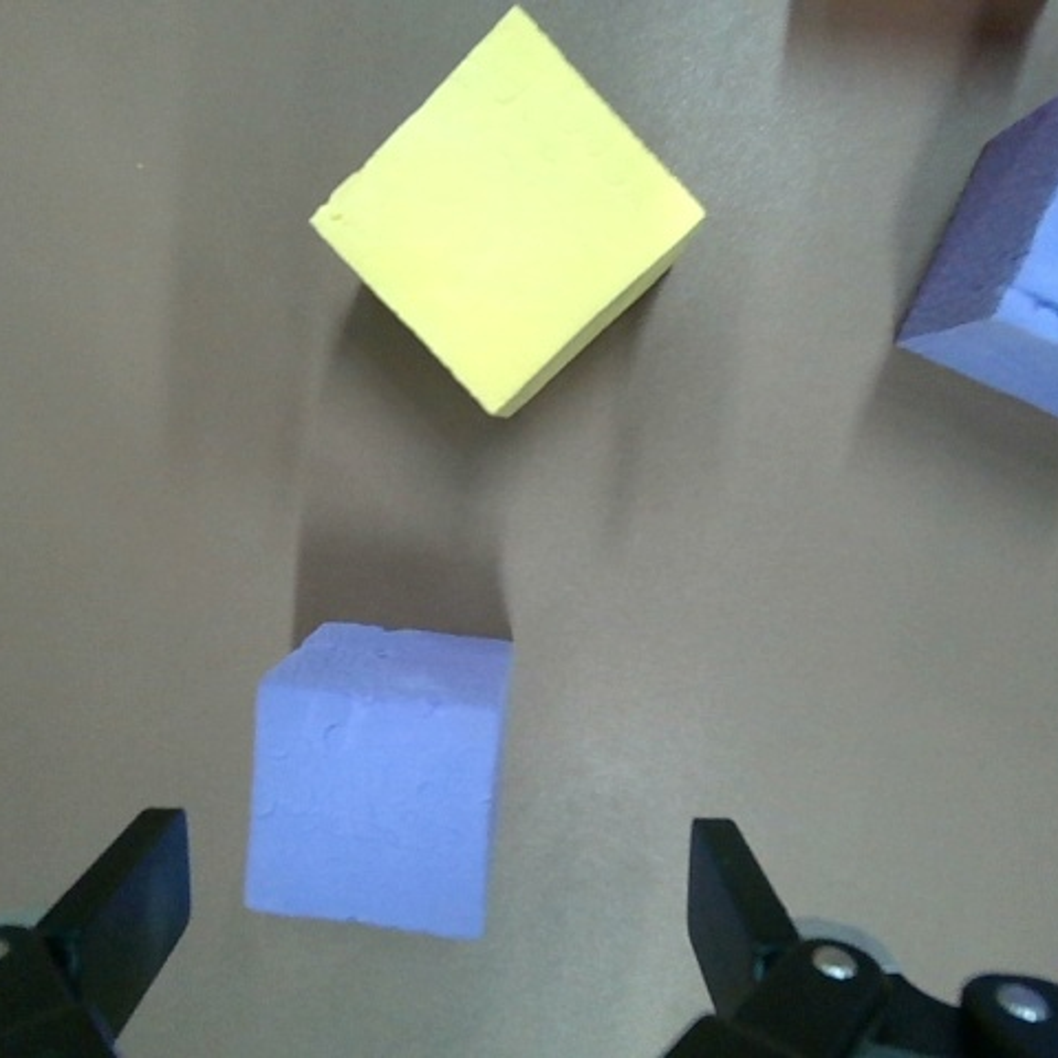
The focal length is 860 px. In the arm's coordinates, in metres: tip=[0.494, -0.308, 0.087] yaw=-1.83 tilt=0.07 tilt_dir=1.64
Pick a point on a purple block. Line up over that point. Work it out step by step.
Purple block: at (384, 779)
Spot straight below the gripper: (460, 785)
Gap right in the picture ≈ -0.018 m
Gap up in the picture ≈ 0.001 m
Picture right, in the arm's axes = (cos(yaw), sin(yaw)) = (cos(-1.83), sin(-1.83)) = (-0.256, -0.967)
Picture up, in the arm's axes = (-sin(yaw), cos(yaw)) = (0.967, -0.256)
Move = gap right · picture right + gap up · picture up = -0.018 · (-0.256, -0.967) + 0.001 · (0.967, -0.256) = (0.006, 0.017) m
New position = tip + move = (0.494, -0.308) + (0.006, 0.017) = (0.500, -0.291) m
Distance to move = √(0.006² + 0.017²) = 0.018 m
Already lined up (within 0.02 m)? 0.018 < 0.02, so yes
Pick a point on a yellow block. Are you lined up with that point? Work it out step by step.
Yellow block: at (510, 210)
Spot straight below the gripper: (460, 785)
Gap right in the picture ≈ 0.014 m
Gap up in the picture ≈ 0.129 m
Picture right, in the arm's axes = (cos(yaw), sin(yaw)) = (cos(-1.83), sin(-1.83)) = (-0.256, -0.967)
Picture up, in the arm's axes = (-sin(yaw), cos(yaw)) = (0.967, -0.256)
Move = gap right · picture right + gap up · picture up = 0.014 · (-0.256, -0.967) + 0.129 · (0.967, -0.256) = (0.121, -0.047) m
New position = tip + move = (0.494, -0.308) + (0.121, -0.047) = (0.615, -0.355) m
Distance to move = √(0.121² + (-0.047)²) = 0.130 m
Lined up (within 0.02 m)? 0.130 ≥ 0.02, so no
